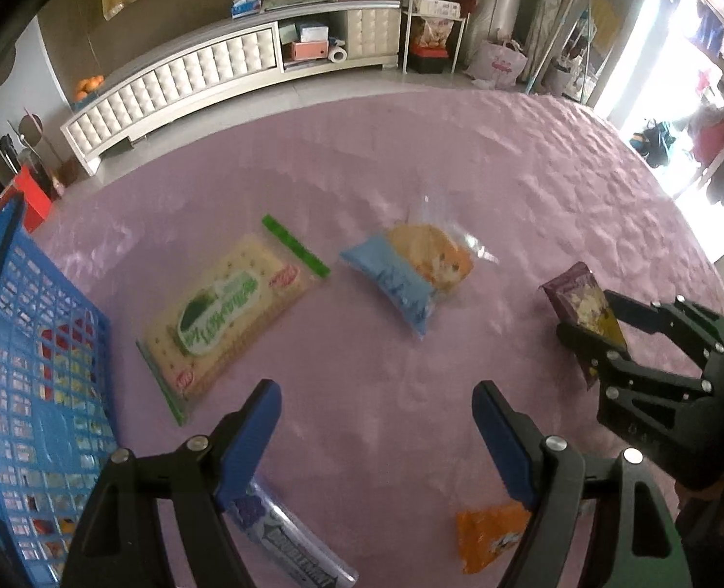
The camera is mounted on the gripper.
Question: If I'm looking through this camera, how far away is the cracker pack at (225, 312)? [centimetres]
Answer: 16 cm.

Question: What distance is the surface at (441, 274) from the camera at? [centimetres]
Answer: 16 cm.

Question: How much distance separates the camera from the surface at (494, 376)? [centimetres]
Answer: 15 cm.

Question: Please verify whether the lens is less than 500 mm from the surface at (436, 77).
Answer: No.

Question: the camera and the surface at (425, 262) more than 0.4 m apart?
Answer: No.

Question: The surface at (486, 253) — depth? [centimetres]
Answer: 19 cm.

